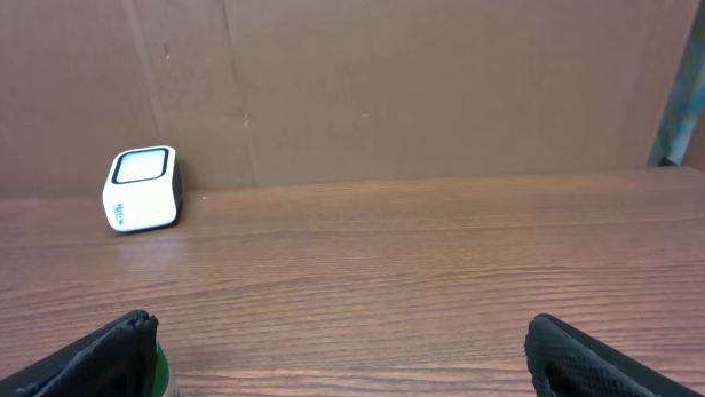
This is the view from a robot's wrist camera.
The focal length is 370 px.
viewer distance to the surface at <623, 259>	41.0 cm
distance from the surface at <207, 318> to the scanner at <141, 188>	24.6 cm
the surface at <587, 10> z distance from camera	52.3 cm
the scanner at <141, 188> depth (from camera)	50.5 cm
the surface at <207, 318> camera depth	36.1 cm
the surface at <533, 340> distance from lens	9.4 cm
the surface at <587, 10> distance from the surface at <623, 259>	35.4 cm
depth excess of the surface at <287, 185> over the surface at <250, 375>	34.6 cm
